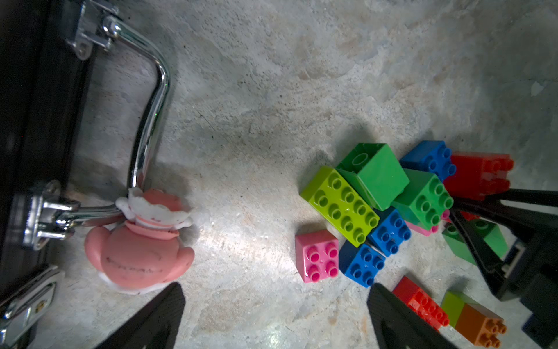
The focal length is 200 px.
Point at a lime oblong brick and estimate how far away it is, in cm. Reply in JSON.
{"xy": [328, 193], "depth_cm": 14.9}
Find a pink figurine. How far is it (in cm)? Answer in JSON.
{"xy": [138, 256], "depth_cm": 10.9}
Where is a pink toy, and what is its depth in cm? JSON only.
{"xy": [316, 246], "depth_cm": 15.6}
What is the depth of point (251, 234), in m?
0.160
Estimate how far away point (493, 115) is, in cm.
20.6
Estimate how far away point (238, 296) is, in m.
0.167
